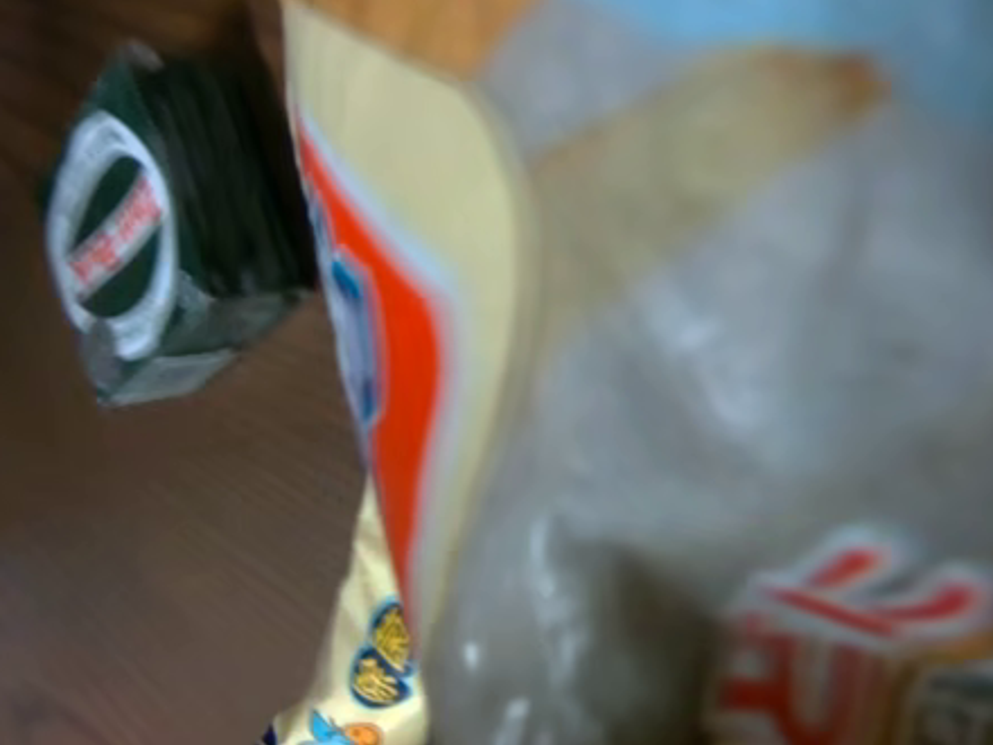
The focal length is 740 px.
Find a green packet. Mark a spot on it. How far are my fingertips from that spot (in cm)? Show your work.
Where the fingertips would meet: pixel (594, 609), depth ≈ 9.5 cm
Green packet: pixel (179, 238), depth ≈ 14.9 cm
Forward = object depth - fingertip depth = 14.9 - 9.5 = 5.4 cm
Right of the fingertips ≈ -8.5 cm
Down from the fingertips ≈ -5.6 cm
Distance = √(forward² + right² + down²) = √(5.4² + (-8.5)² + (-5.6)²) = 11.5 cm
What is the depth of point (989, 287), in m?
0.086
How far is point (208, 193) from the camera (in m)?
0.153
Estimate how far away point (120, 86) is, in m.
0.155
